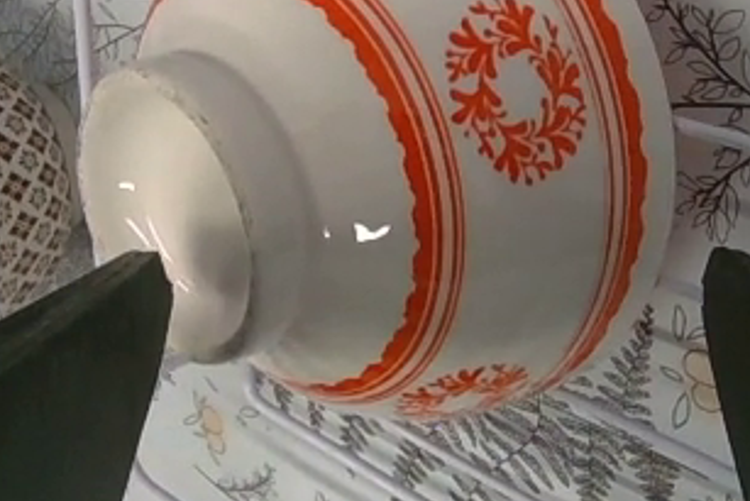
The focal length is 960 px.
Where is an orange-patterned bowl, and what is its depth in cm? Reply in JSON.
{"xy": [384, 138], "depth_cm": 13.2}
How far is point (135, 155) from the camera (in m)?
0.14
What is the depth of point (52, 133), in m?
0.29
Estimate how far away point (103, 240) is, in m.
0.16
